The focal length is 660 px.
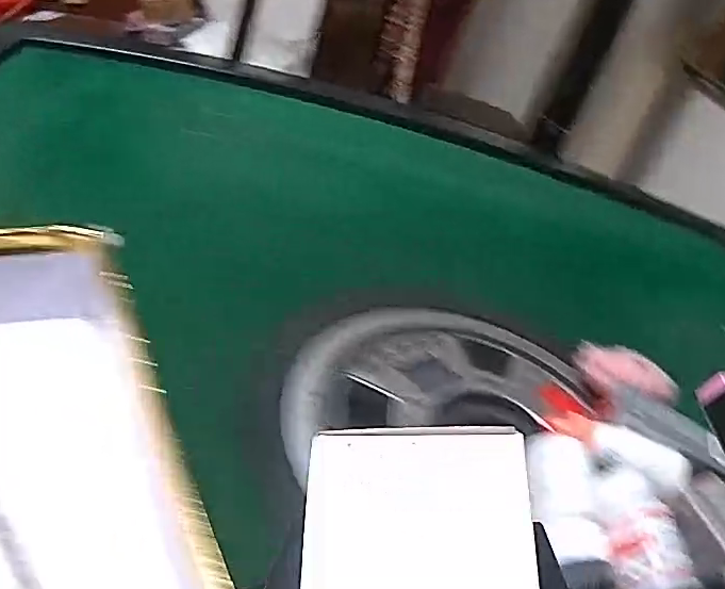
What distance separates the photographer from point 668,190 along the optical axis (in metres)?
1.92

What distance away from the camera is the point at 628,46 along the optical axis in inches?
69.39

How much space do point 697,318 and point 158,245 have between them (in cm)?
41.1

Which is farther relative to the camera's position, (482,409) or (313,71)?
(313,71)

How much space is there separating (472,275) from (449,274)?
0.02 meters

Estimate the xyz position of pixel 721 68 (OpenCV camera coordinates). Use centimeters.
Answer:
(111.8, -76.5, 179.7)

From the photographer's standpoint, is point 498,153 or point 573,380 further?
point 498,153

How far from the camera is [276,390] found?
279mm

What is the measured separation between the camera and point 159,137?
17.77 inches

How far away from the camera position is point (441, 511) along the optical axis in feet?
0.30

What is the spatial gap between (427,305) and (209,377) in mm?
144

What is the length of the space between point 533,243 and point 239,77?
1.021 ft

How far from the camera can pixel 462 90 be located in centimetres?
219.3

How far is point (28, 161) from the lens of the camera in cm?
37.7

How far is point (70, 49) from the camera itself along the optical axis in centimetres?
55.7

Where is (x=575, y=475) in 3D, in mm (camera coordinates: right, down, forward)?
(84, 70, 241)

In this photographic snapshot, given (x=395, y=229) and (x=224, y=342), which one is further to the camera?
(x=395, y=229)
